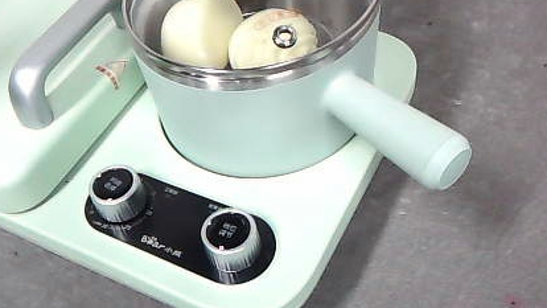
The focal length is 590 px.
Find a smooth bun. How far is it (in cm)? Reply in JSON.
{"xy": [198, 27], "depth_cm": 38.0}
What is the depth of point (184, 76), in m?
0.33
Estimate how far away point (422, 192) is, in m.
0.42
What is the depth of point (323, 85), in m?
0.33
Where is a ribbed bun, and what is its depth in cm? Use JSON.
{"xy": [267, 41], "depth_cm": 34.5}
